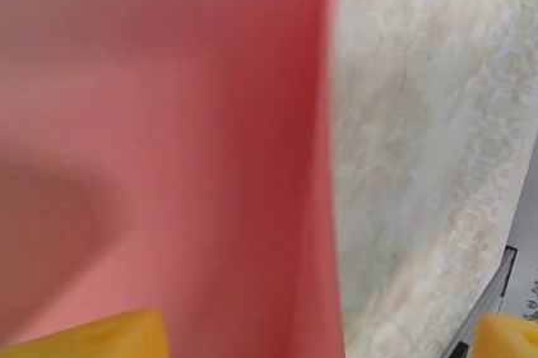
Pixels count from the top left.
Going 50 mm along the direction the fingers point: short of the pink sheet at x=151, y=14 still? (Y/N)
N

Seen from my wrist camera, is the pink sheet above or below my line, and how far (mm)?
53 mm up

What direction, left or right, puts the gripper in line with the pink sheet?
Left

